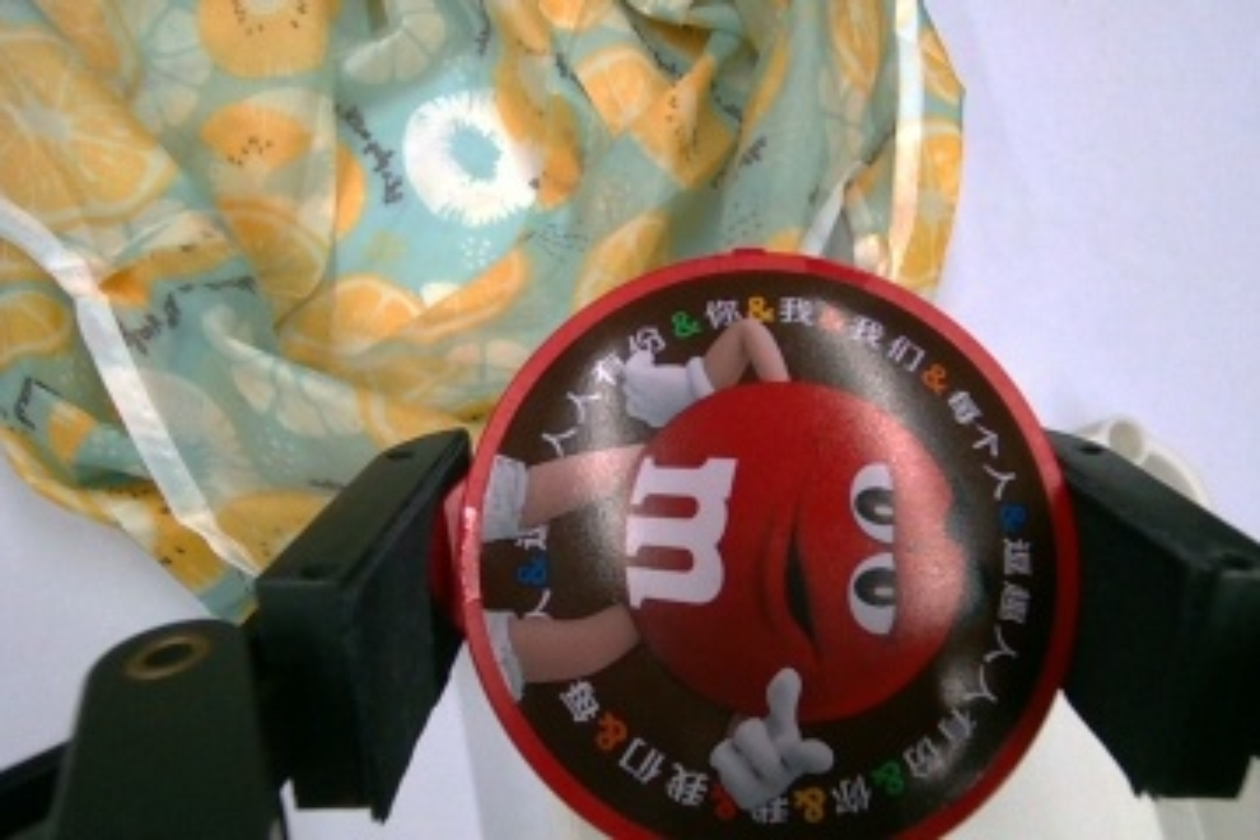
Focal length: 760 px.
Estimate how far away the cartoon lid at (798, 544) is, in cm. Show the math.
Real size ≈ 6.3 cm
Edges: (463, 544), (1072, 544)
Apparent size = 1072 - 463 = 609 px
Depth = focal length * real size / apparent size = 760 * 6.3 / 609 = 7.9 cm
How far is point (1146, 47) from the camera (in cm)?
31.3
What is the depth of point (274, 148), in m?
0.216
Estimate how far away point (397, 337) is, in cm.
21.5
